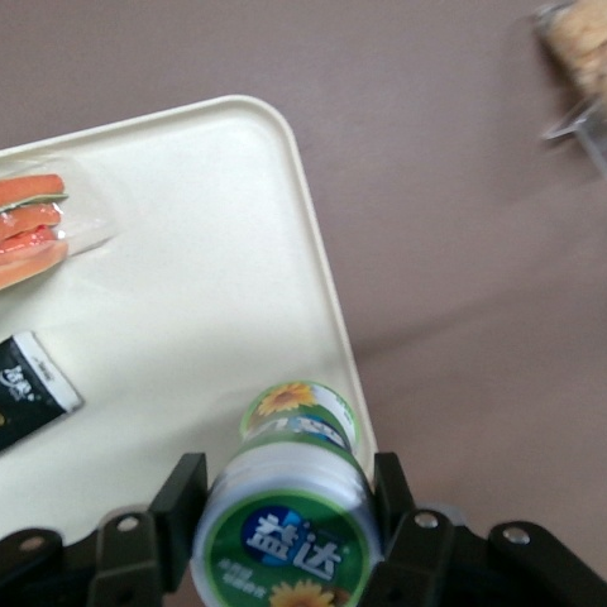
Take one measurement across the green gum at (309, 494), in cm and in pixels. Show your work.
Physical size ≈ 4.4 cm
Endpoints: (210, 494), (369, 494)
Apparent size = 369 − 210 = 159 px
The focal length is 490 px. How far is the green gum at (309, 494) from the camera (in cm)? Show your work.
Distance from the camera = focal length × physical size / apparent size = 490 × 4.4 / 159 = 13.6 cm
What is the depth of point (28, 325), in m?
0.295
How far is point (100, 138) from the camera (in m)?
0.286
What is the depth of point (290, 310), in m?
0.314
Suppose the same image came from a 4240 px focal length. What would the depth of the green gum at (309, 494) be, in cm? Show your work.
Distance from the camera = focal length × physical size / apparent size = 4240 × 4.4 / 159 = 117.3 cm
